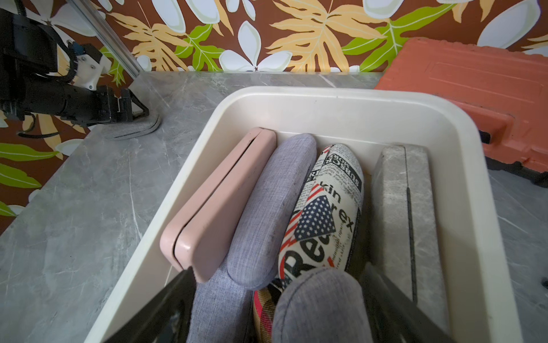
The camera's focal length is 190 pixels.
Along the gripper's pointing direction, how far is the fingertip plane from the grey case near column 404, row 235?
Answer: Roughly 4.4 centimeters ahead of the tips.
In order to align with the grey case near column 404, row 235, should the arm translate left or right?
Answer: I'd say right.
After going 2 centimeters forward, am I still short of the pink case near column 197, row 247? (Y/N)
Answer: Y.
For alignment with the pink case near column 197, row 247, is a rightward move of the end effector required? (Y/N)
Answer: N.
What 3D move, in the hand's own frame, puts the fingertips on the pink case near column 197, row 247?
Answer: You'd move 5.6 centimeters to the left, 2.1 centimeters down and 3.9 centimeters forward.
